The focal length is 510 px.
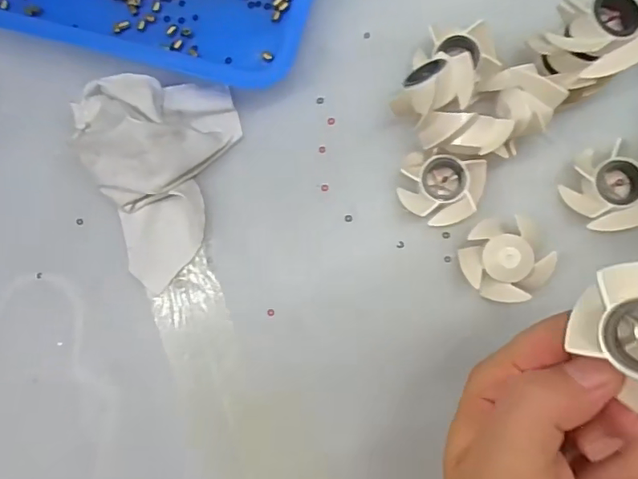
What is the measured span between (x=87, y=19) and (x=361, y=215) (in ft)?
0.665

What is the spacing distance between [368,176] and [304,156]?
0.039m

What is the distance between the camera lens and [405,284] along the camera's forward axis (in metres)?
0.287

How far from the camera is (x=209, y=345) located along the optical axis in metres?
0.289

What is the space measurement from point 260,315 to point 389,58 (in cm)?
16.5

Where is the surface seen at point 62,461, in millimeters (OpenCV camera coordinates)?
(-149, 128, 289)

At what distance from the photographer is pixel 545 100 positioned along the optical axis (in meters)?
0.255

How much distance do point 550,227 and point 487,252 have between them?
0.133 ft

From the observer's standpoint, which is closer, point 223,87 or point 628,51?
point 628,51

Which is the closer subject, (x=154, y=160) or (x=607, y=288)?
(x=607, y=288)

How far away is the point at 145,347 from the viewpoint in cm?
29.0

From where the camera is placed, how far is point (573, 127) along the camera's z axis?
28.6cm

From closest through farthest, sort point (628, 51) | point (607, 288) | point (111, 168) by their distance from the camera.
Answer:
point (607, 288)
point (628, 51)
point (111, 168)

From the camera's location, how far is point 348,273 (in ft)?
0.955

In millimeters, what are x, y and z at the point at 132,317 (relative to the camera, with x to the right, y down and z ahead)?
(-109, 45, 291)

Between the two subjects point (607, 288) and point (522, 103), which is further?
point (522, 103)

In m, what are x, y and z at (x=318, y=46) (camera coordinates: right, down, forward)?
(-0.001, -0.112, 0.295)

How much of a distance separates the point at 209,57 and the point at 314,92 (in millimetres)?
67

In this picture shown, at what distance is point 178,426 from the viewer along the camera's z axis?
0.280 m

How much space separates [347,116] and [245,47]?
73 mm

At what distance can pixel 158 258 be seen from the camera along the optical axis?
0.960ft

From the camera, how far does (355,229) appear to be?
0.291 m

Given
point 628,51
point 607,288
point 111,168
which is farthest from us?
point 111,168
